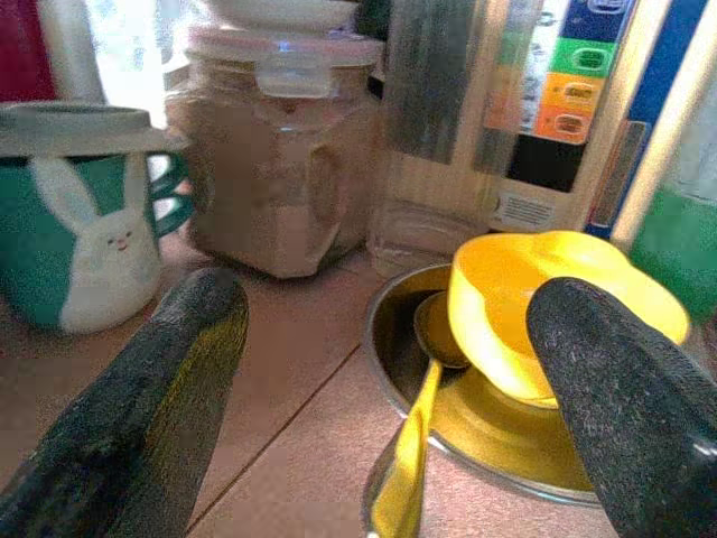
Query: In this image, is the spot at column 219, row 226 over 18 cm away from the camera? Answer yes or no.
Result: Yes
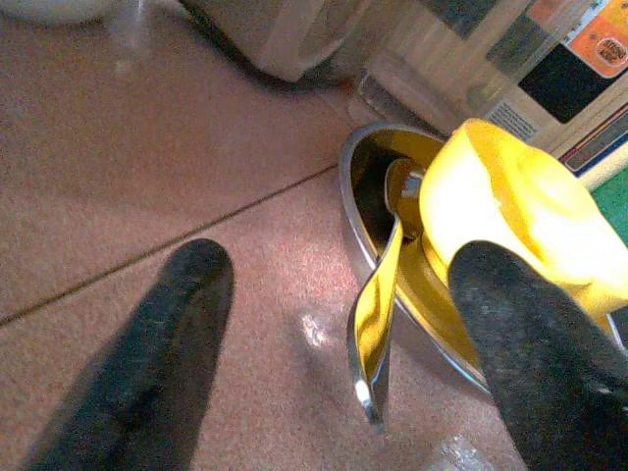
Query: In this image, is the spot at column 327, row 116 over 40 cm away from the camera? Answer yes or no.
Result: No
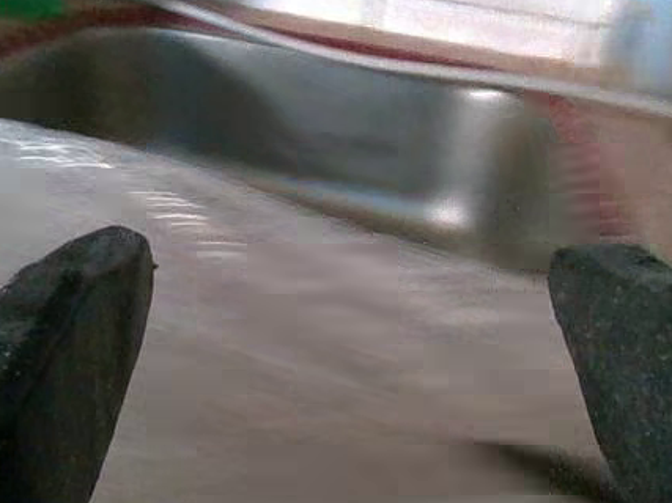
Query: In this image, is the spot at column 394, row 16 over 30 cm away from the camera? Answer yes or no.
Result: Yes
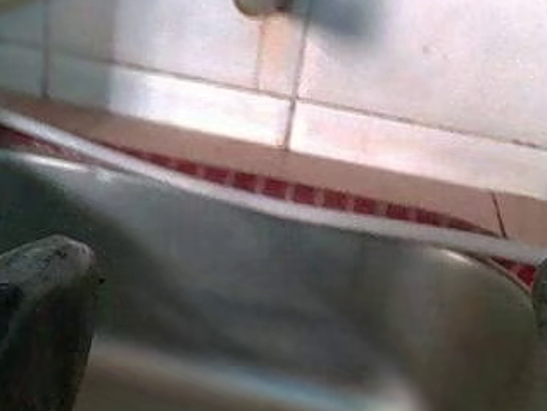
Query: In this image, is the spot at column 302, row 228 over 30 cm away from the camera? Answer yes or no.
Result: Yes
